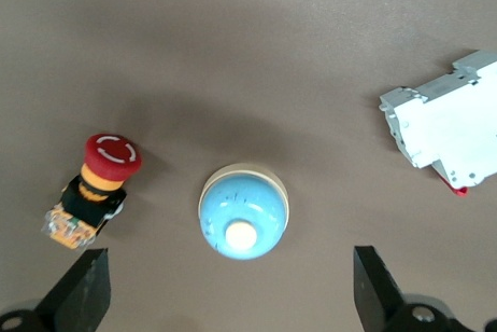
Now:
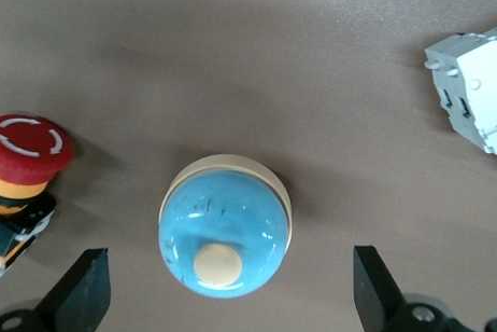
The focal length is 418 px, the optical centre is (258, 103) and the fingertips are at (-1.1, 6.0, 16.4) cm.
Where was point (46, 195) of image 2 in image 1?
[121, 189]
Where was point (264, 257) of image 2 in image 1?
[270, 231]
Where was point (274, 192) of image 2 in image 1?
[278, 189]
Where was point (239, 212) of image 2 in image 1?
[255, 202]
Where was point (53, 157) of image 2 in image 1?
[131, 164]
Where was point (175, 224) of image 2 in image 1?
[212, 209]
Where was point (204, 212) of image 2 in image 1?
[232, 202]
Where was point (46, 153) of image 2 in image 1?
[127, 161]
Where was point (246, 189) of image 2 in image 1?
[260, 187]
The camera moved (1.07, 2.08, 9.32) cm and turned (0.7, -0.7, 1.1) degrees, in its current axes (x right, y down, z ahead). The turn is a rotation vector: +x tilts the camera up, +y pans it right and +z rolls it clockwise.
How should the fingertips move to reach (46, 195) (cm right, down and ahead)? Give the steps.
In image 1: (121, 189)
Lens distortion: small
Corrected for the turn = (121, 189) rotated by (-0.7, 0.7, -1.1) degrees = (128, 197)
Disparity in x = 128 - 46 = 82 px
Pixels from centre = 128 - 258 = -130 px
Depth = (focal length × move right - pixels from centre × move ahead) / disparity = (418 × 1.07 - (-130) × 9.32) / 82 = (447.26 - (-1211.6)) / 82 = 1658.86 / 82 = 20.2 cm
Right of the camera = (x - centre x) × depth / focal length = (46 - 258) × 20.2 / 418 = -10.2 cm
Down from the camera = (y - centre y) × depth / focal length = (195 - 103) × 20.2 / 418 = 4.4 cm
Offset = (right, down, depth) - fingertips = (-10.2, 4.4, 20.2) - (-1.1, 6.0, 16.4) = (-9.1, -1.6, 3.8) cm
Would closing now pinch that exact spot? no
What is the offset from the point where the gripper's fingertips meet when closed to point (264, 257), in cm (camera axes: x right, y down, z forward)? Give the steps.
In image 1: (270, 231)
Lens distortion: small
Corrected for the turn = (270, 231) rotated by (-0.7, 0.7, -1.1) degrees = (278, 236)
Disparity in y = 236 - 257 = -21 px
Pixels from centre = 236 - 103 = 133 px
Depth = (focal length × move down - pixels from centre × move ahead) / disparity = (418 × 2.08 - 133 × 9.32) / (-21) = (869.44 - 1239.56) / (-21) = -370.12 / (-21) = 17.6 cm
Right of the camera = (x - centre x) × depth / focal length = (264 - 258) × 17.6 / 418 = 0.3 cm
Down from the camera = (y - centre y) × depth / focal length = (257 - 103) × 17.6 / 418 = 6.5 cm
Offset = (right, down, depth) - fingertips = (0.3, 6.5, 17.6) - (-1.1, 6.0, 16.4) = (1.4, 0.5, 1.2) cm
Would closing now pinch that exact spot? maybe
